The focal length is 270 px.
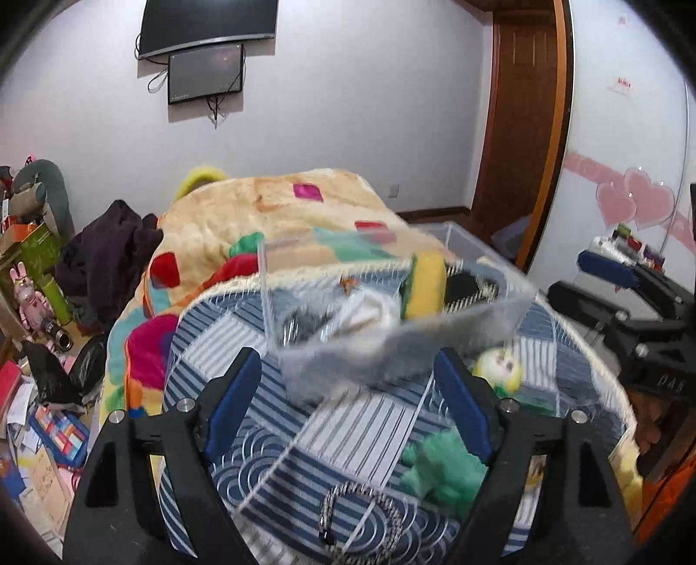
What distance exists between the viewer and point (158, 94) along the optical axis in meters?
0.834

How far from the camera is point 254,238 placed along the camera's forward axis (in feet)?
1.878

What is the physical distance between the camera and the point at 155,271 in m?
0.496

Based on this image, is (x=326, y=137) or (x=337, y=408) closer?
(x=337, y=408)

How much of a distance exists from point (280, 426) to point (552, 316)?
0.360 meters

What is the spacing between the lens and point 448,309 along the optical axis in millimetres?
223

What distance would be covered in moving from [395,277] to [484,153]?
2.157m

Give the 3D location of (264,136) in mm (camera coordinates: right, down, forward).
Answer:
(-463, -795, 1262)

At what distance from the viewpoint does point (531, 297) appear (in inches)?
8.78

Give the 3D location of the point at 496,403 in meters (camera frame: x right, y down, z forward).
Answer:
(0.047, 0.039, 0.069)

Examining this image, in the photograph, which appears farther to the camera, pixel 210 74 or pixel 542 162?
pixel 542 162

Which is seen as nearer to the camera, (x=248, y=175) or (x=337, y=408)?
(x=337, y=408)

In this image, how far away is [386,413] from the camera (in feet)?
0.644

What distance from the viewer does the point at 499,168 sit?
5.847ft

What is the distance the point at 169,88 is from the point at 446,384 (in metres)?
1.504

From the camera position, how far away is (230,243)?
1.906 feet

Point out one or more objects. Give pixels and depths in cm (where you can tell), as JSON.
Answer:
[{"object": "blue patterned cloth", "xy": [348, 435], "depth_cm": 17.9}, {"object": "yellow sponge", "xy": [424, 285], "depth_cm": 21.9}, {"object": "bead chain", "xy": [361, 517]}, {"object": "bagged grey scrubber", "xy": [300, 328], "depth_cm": 20.2}, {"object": "clear plastic bin", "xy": [392, 343]}]

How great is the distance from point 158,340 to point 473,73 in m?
2.488
